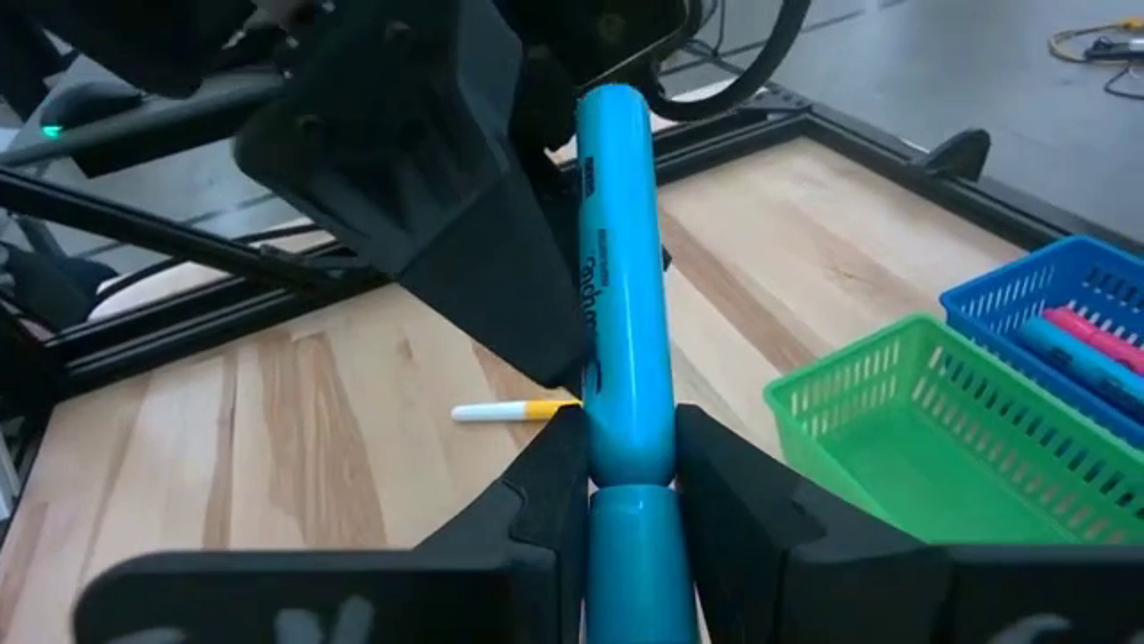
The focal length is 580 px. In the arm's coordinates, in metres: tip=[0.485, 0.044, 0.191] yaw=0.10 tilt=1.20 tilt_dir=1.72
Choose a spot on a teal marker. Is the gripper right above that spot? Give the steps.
Teal marker: at (615, 322)
Where the gripper would land: (629, 422)
Error right in the picture ≈ -0.001 m
Error up in the picture ≈ 0.009 m
Picture right, in the arm's axes = (cos(yaw), sin(yaw)) = (cos(0.10), sin(0.10)) = (0.995, 0.100)
Picture up, in the arm's axes = (-sin(yaw), cos(yaw)) = (-0.100, 0.995)
Move = error right × picture right + error up × picture up = -0.001 × (0.995, 0.100) + 0.009 × (-0.100, 0.995) = (-0.002, 0.009) m
Target = tip + move = (0.485, 0.044) + (-0.002, 0.009) = (0.483, 0.053) m
Length of the move = √((-0.002)² + 0.009²) = 0.009 m
Lined up (within 0.02 m)? 0.009 < 0.02, so yes
